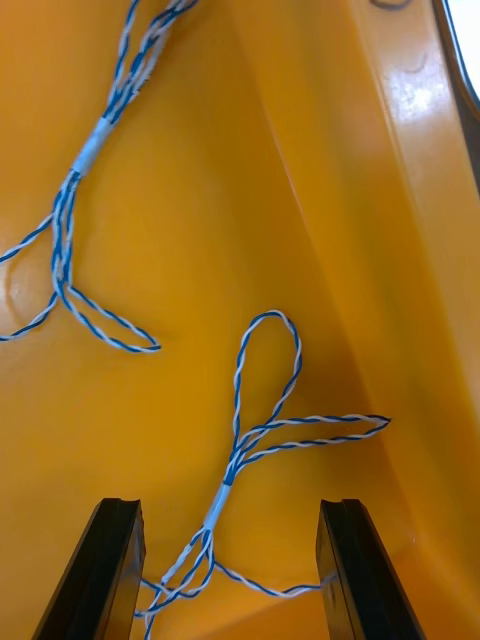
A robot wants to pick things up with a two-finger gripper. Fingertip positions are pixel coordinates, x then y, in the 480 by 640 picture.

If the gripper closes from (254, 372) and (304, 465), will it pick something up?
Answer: Yes

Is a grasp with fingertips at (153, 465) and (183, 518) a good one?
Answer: No

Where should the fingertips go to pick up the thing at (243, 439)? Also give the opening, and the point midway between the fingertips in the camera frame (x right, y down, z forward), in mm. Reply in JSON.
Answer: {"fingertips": [[280, 461], [287, 375]], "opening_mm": 35, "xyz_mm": [20, 39, 153]}

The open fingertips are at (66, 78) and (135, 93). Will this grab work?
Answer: No

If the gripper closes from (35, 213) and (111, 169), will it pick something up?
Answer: No

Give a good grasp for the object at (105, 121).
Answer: [[30, 176], [116, 206]]

